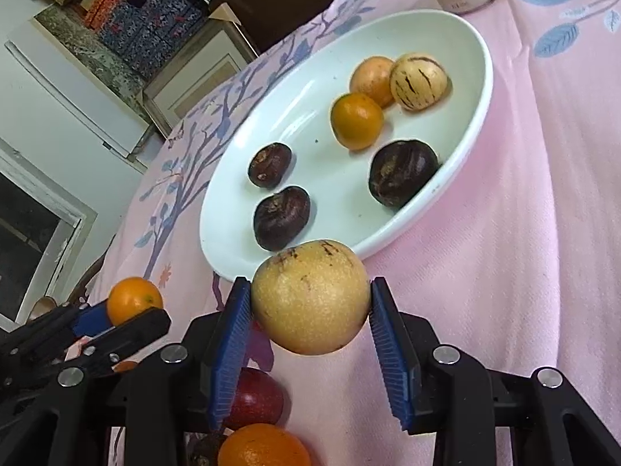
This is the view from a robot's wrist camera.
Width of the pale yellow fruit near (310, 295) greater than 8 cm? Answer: no
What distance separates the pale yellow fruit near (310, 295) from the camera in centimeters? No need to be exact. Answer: 10 cm
